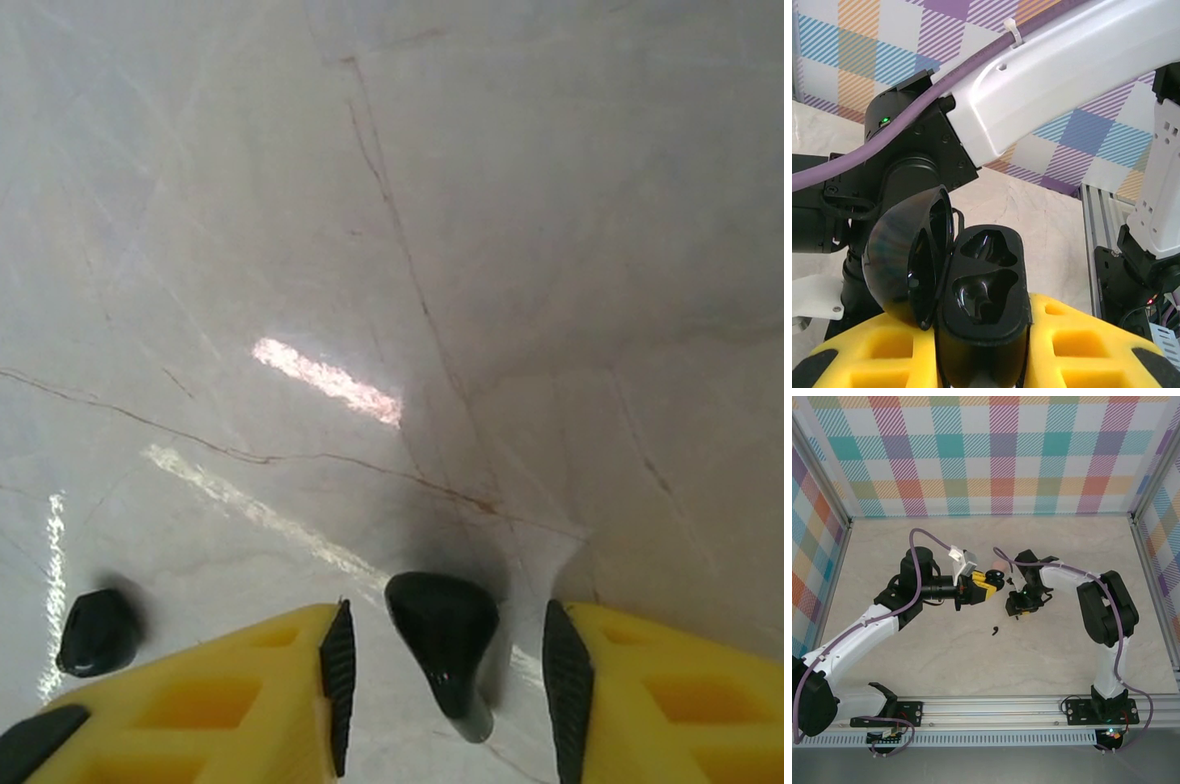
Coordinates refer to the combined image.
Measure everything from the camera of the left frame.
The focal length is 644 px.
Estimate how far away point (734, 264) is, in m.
0.065
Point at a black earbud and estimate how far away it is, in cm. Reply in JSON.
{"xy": [441, 642], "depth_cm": 9.0}
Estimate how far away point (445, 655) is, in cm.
9.0
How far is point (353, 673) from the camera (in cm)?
9.5
